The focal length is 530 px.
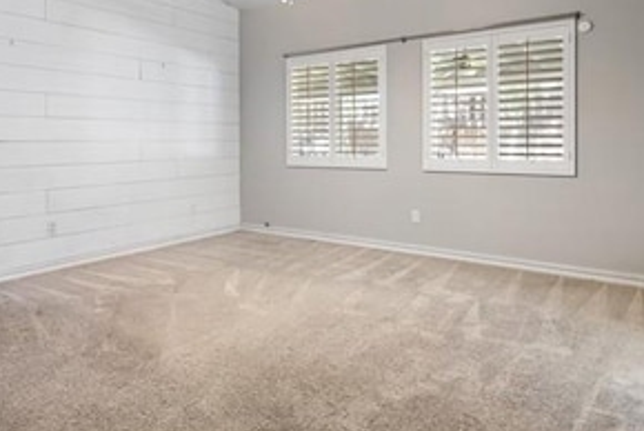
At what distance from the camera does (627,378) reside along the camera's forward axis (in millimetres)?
2754

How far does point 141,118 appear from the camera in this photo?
5216 mm

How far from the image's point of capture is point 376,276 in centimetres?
452

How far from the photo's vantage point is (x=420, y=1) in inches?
199

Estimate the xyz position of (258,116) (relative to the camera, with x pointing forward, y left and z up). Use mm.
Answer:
(6365, 821, 1263)

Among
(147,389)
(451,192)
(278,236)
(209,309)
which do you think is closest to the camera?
(147,389)

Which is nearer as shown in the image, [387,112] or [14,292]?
[14,292]

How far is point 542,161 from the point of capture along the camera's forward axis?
183 inches

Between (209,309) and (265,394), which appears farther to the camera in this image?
(209,309)

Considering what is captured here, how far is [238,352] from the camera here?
2.91 m

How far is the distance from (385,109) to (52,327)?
12.1 feet

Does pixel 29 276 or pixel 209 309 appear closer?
pixel 209 309

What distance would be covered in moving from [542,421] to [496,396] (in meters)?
0.23

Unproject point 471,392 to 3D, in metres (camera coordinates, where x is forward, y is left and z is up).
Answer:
(2.54, -0.64, -0.76)

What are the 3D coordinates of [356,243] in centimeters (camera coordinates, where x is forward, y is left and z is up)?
(579, -33, -25)

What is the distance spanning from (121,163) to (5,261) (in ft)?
4.56

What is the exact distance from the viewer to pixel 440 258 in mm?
5179

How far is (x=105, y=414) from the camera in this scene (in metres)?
2.22

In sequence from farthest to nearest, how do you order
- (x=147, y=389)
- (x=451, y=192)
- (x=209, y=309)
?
(x=451, y=192)
(x=209, y=309)
(x=147, y=389)

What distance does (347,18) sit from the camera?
553cm

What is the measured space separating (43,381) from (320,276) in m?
2.39

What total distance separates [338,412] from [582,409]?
1019 mm

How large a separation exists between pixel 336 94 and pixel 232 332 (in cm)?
334
